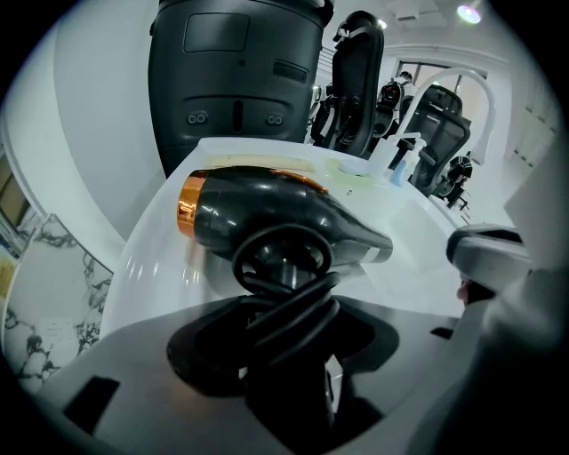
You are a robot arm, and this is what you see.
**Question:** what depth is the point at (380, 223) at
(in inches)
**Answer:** 17.0 in.

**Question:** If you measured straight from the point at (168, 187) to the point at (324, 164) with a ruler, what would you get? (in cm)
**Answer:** 30.0 cm.

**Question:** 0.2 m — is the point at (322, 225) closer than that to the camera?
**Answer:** Yes.

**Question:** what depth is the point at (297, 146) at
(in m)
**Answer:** 0.295 m.

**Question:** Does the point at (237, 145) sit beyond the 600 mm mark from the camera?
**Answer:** No.

